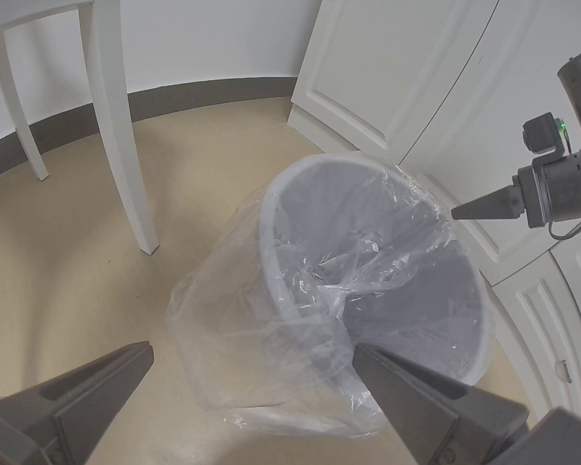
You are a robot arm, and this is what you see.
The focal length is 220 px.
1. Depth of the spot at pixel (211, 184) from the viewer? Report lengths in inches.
The spot at pixel (211, 184) sits about 18.5 in away.
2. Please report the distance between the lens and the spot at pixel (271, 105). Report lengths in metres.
0.833 m, roughly.
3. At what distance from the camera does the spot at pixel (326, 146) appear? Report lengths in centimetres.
Roughly 69.5 cm from the viewpoint.
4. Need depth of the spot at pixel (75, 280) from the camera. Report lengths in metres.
Estimated at 0.250 m.
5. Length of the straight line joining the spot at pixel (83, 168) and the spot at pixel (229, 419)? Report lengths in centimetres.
approx 60.0 cm
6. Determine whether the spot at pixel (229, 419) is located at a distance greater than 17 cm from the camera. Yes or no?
yes
